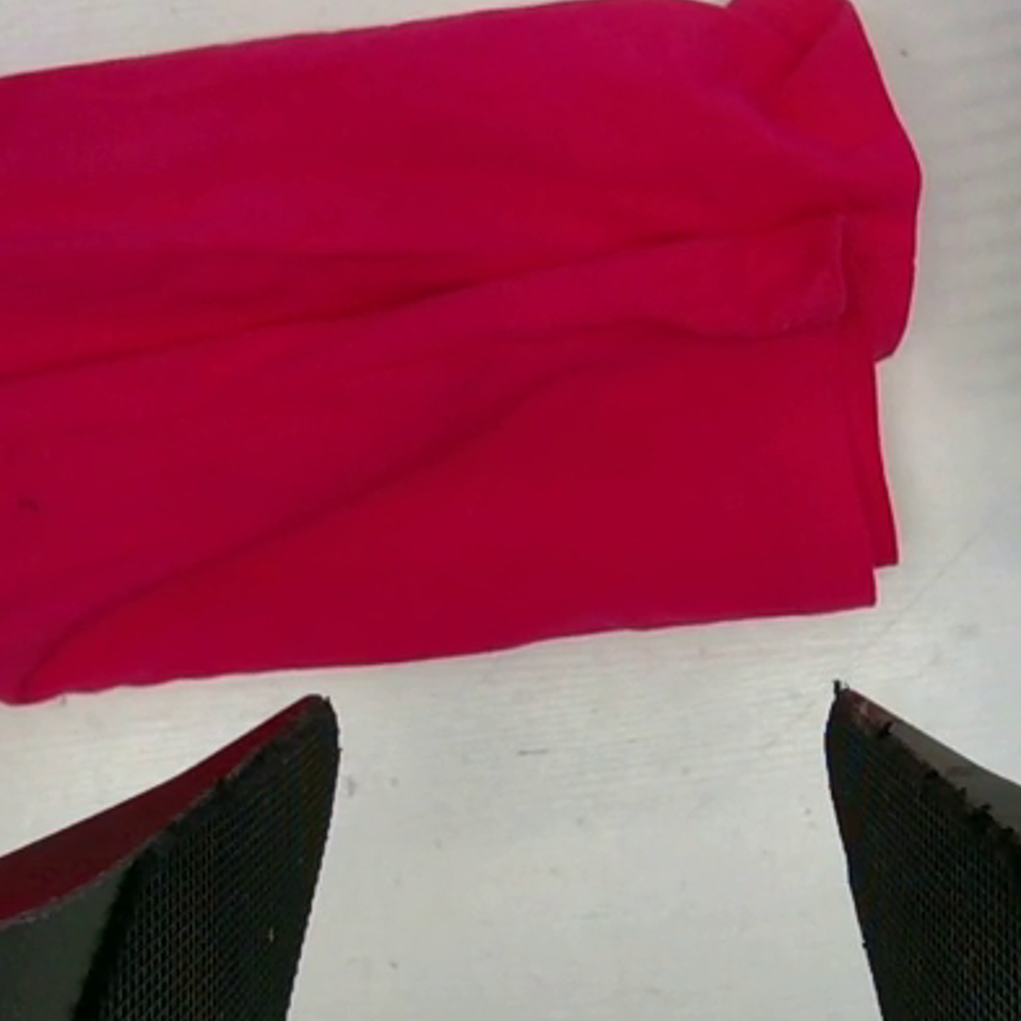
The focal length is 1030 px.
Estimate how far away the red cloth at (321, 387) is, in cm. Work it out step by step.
Physical size ≈ 18.9 cm
Edges: (279, 40), (355, 662)
Size in pixels = √((355 - 279)² + (662 - 40)²) = 627 px
Depth = focal length · physical size / size in pixels = 1030 · 18.9 / 627 = 31.0 cm
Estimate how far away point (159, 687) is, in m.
0.342
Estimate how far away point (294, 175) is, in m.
0.299
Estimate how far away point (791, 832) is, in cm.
35.1
